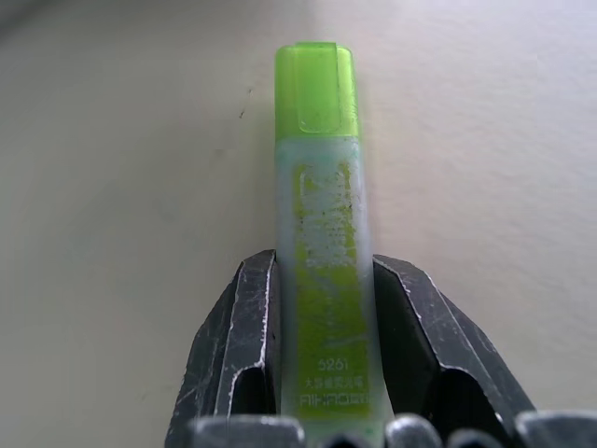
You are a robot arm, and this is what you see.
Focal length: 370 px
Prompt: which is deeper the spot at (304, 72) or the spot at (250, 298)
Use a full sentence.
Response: Ranking the spot at (304, 72) and the spot at (250, 298) by depth, the farther comes out as the spot at (304, 72).

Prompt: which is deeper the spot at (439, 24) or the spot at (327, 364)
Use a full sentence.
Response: Ranking the spot at (439, 24) and the spot at (327, 364) by depth, the farther comes out as the spot at (439, 24).

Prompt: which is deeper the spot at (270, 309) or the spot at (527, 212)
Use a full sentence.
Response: Ranking the spot at (270, 309) and the spot at (527, 212) by depth, the farther comes out as the spot at (527, 212).

